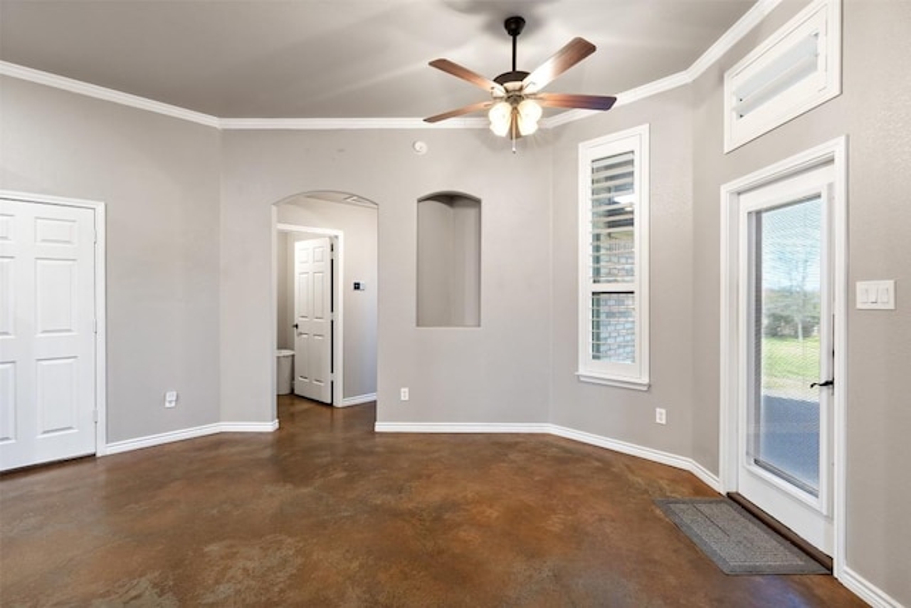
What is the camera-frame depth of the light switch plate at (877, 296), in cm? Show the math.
Edges: (855, 294), (895, 294)
True size parallel to the image plane: about 17.0 cm
Size in the image = 895 - 855 = 40 px
Focal length: about 440 px
Depth = focal length * true size / size in the image = 440 * 17.0 / 40 = 187.0 cm
